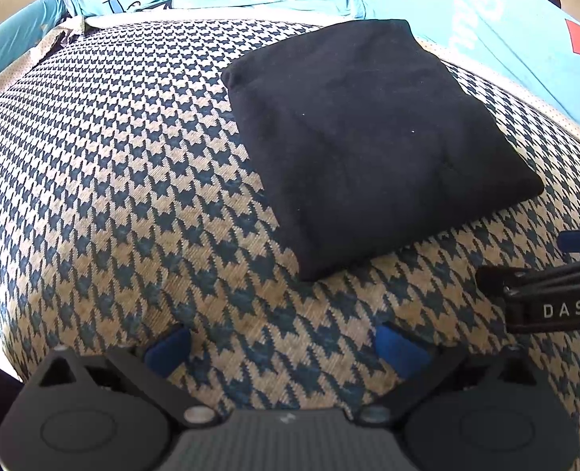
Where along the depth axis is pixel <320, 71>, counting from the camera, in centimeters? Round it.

It's about 22 centimeters away.

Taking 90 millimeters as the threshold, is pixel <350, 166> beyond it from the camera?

Yes

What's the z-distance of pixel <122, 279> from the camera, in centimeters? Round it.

Somewhere near 16 centimeters.

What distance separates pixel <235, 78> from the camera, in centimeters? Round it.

The camera is 24 centimeters from pixel <235, 78>.

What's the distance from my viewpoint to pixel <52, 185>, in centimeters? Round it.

Roughly 20 centimeters from the viewpoint.

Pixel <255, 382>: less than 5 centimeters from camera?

No

